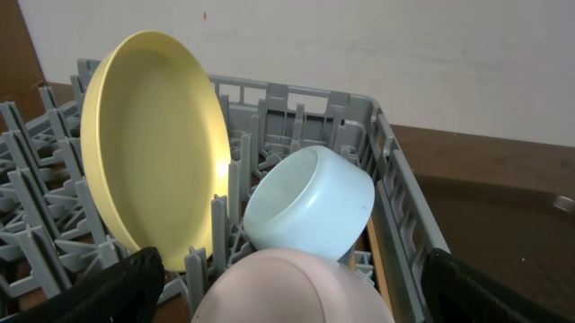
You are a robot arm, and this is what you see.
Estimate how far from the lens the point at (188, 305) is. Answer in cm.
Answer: 24.0 cm
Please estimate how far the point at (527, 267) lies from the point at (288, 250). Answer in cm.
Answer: 30.4 cm
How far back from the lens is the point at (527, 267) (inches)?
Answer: 12.3 in
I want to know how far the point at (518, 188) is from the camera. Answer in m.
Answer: 0.433 m
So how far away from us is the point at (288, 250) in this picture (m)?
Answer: 0.168 m
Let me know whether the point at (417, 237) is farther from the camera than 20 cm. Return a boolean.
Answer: true
